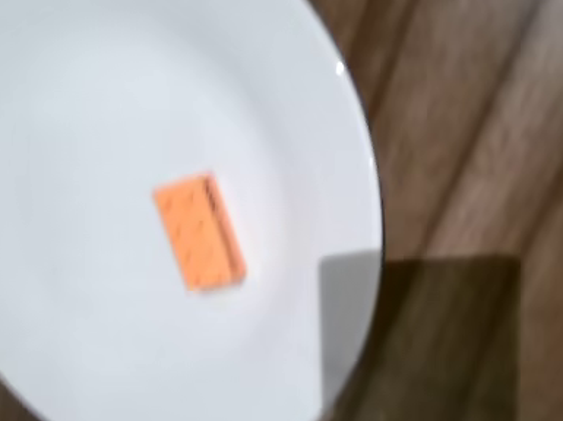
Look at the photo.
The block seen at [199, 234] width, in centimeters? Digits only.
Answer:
2.1
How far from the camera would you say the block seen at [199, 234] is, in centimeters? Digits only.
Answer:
15.9
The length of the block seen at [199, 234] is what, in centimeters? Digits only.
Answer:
3.7
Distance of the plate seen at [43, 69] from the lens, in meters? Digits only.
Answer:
0.181
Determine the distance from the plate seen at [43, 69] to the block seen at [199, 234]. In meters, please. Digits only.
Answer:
0.088
